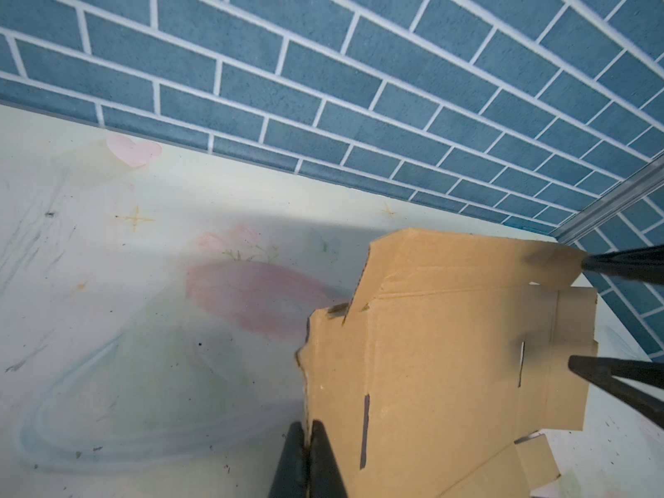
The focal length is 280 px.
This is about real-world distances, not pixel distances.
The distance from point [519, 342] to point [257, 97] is 0.361 m.
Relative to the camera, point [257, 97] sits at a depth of 0.345 m.
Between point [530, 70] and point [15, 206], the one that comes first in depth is point [15, 206].
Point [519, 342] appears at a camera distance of 0.247 m.
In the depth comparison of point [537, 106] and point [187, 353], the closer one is point [187, 353].
